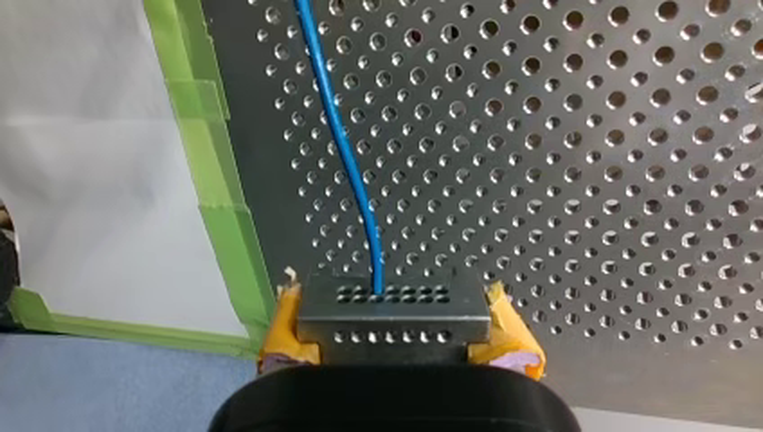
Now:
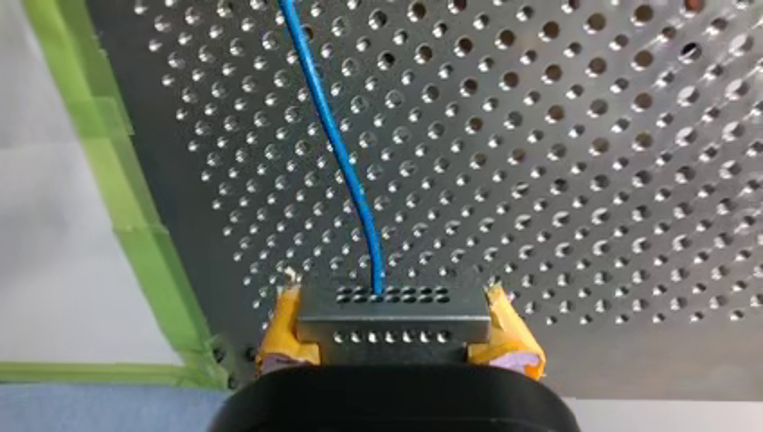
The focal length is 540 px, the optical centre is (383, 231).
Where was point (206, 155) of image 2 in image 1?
[298, 145]
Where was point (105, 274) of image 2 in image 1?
[185, 246]
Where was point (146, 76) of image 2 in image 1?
[250, 65]
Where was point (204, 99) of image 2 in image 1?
[303, 92]
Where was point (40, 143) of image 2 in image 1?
[138, 118]
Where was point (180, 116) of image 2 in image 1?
[278, 105]
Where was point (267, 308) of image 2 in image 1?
hidden
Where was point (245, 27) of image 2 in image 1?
[353, 26]
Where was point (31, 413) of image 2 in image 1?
[97, 367]
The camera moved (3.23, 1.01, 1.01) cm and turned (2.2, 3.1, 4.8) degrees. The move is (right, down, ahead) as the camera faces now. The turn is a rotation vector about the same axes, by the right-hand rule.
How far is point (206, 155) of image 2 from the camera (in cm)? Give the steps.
Same point in image 1: (298, 145)
Lens distortion: small
Corrected for the turn = (298, 145) rotated by (-2.2, -3.1, -4.8) degrees = (262, 174)
Parallax in x = 262 - 206 = 56 px
Pixels from centre = 262 - 383 = -121 px
Depth = (focal length * move right - pixels from centre * move ahead) / parallax = (540 * 3.23 - (-121) * 1.01) / 56 = (1744.2 - (-122.21)) / 56 = 1866.41 / 56 = 33.3 cm
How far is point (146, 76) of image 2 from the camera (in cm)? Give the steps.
Same point in image 1: (250, 65)
Lens distortion: small
Corrected for the turn = (250, 65) rotated by (-2.2, -3.1, -4.8) degrees = (207, 98)
Parallax in x = 207 - 146 = 61 px
Pixels from centre = 207 - 383 = -176 px
Depth = (focal length * move right - pixels from centre * move ahead) / parallax = (540 * 3.23 - (-176) * 1.01) / 61 = (1744.2 - (-177.76)) / 61 = 1921.96 / 61 = 31.5 cm
